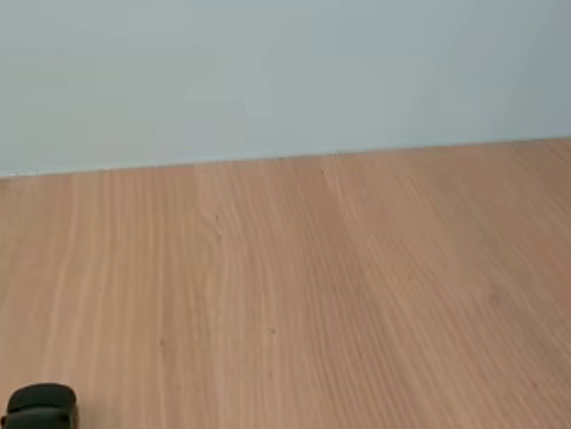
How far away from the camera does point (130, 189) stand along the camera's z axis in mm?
459

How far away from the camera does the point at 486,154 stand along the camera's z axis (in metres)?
0.503

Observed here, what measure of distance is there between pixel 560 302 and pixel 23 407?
258 mm

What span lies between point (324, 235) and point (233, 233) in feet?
0.169

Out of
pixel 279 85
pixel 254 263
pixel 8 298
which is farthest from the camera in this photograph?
pixel 279 85

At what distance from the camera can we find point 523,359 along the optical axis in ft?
1.079

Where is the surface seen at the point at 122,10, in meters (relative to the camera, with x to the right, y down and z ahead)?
(-0.098, -0.122, 0.431)

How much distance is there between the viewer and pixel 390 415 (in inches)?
11.72

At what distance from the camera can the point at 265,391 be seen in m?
0.306

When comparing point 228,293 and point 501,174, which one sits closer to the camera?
point 228,293

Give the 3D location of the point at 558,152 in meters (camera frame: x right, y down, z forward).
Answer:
(0.179, -0.040, 0.506)

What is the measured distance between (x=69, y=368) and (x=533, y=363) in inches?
8.16

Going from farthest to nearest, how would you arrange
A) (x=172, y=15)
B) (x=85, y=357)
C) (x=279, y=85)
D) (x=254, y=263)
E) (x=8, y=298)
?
1. (x=279, y=85)
2. (x=172, y=15)
3. (x=254, y=263)
4. (x=8, y=298)
5. (x=85, y=357)

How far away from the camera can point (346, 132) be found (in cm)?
49.8

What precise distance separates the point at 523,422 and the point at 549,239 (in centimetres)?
14.6

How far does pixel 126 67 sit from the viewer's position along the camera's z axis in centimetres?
44.9

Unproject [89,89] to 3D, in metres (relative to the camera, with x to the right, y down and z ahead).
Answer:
(-0.125, -0.080, 0.453)

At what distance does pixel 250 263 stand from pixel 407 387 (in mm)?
115

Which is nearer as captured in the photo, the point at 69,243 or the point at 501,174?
the point at 69,243

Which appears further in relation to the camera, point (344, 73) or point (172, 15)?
point (344, 73)

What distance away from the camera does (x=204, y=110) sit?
473 millimetres

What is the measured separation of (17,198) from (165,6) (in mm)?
152

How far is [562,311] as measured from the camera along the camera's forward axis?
0.360 m
